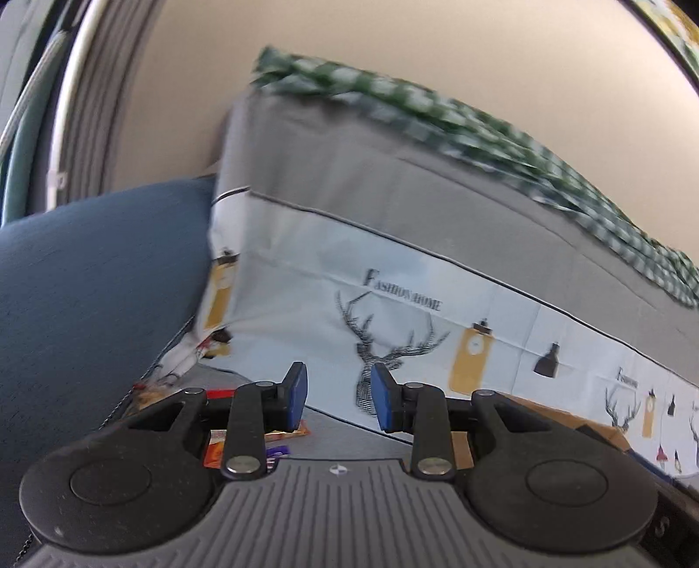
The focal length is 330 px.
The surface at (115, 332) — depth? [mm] roughly 215 mm
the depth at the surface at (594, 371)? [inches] roughly 20.1 in
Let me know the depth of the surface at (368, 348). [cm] roughly 48.8 cm
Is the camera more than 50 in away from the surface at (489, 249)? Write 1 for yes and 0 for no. 0
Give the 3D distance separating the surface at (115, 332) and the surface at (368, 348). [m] roughly 0.357 m
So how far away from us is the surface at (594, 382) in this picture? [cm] roughly 50.7 cm
